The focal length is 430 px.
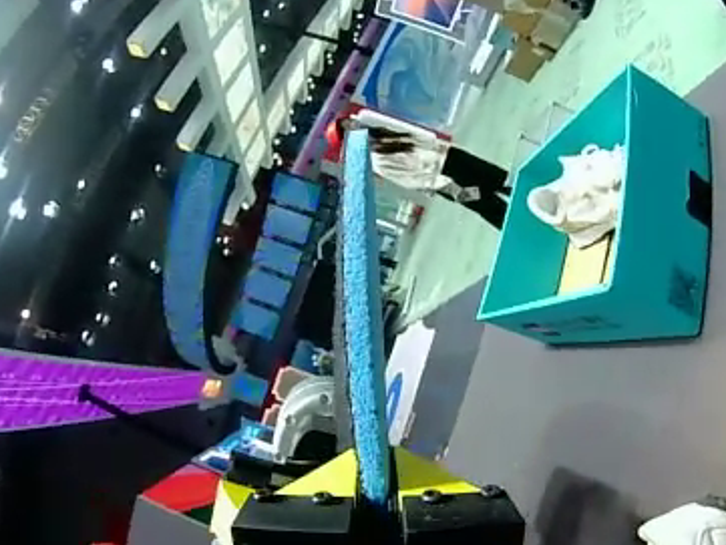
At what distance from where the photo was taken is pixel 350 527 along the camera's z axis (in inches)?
3.01

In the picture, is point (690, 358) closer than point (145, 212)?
Yes

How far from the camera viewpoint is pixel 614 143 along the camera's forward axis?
21.01 inches

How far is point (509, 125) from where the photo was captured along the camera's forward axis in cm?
451.4

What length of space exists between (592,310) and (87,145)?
7066 millimetres

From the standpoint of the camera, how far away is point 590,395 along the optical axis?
0.512 m

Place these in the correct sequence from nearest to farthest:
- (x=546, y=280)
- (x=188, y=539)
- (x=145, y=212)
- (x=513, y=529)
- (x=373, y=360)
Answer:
(x=513, y=529) < (x=373, y=360) < (x=546, y=280) < (x=188, y=539) < (x=145, y=212)

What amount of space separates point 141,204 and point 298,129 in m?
3.379

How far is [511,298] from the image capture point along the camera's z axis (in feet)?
2.316

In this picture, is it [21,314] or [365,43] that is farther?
[365,43]

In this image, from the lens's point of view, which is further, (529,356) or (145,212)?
(145,212)

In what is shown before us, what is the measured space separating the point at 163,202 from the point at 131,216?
772 millimetres

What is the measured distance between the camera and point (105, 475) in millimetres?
5764

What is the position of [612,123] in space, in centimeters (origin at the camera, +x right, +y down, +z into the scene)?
(34.9, -21.6, 50.3)

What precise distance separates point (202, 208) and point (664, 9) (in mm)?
7284

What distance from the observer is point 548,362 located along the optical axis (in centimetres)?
67.4

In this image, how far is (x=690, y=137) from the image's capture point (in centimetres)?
38.4

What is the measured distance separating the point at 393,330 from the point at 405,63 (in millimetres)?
4892

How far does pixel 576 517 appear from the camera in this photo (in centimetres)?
42.0

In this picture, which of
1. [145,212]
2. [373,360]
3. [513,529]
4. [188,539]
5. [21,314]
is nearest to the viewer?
[513,529]

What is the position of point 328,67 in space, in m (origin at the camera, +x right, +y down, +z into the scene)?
(-0.716, -4.176, 7.955)

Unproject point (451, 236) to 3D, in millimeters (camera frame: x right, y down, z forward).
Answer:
(1164, -486, 5544)

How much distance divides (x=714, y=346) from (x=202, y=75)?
827.4cm
